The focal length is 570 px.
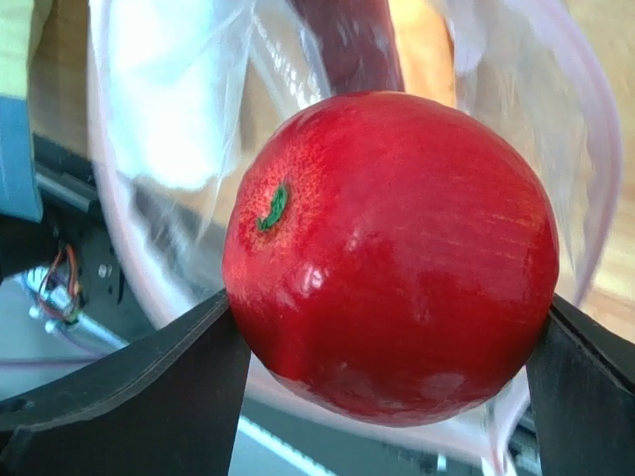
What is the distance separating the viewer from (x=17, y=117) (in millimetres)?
421

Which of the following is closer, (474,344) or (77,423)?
(77,423)

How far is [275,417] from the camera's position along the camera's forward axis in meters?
0.454

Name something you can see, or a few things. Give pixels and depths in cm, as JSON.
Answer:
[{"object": "red tomato", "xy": [391, 258], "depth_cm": 10.2}]

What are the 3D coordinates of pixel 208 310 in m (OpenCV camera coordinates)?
(-0.023, 0.016, 0.125)

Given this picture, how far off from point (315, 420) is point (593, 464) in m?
0.361

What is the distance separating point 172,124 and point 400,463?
273 millimetres

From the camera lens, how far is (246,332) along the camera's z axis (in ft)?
0.415

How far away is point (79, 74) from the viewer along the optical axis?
48.0 cm

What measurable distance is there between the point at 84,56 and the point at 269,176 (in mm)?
414

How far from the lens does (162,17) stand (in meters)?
0.328

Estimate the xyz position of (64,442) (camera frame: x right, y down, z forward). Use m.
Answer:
(-0.028, 0.023, 0.068)

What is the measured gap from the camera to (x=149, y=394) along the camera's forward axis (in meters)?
0.090

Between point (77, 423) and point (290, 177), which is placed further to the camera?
point (290, 177)

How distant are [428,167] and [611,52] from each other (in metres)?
0.207

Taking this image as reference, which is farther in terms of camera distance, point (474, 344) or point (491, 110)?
point (491, 110)

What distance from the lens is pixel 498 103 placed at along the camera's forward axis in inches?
11.25

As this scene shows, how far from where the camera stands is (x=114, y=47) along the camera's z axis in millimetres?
344
